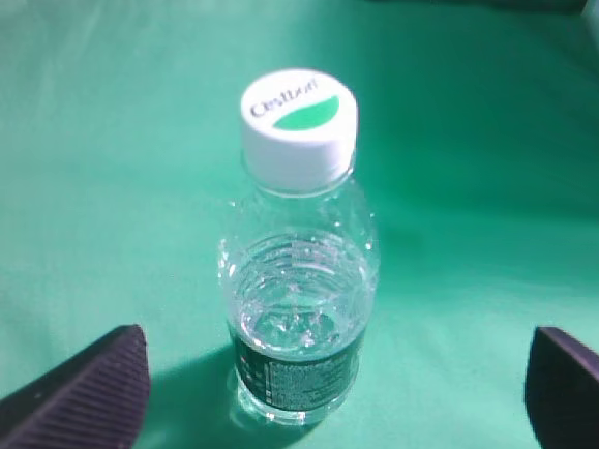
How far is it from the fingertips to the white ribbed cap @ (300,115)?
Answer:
About 6.3 centimetres.
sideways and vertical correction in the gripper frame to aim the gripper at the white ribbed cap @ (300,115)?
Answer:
Left: 1.0 centimetres, up: 5.4 centimetres.
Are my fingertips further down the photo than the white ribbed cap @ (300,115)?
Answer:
Yes.
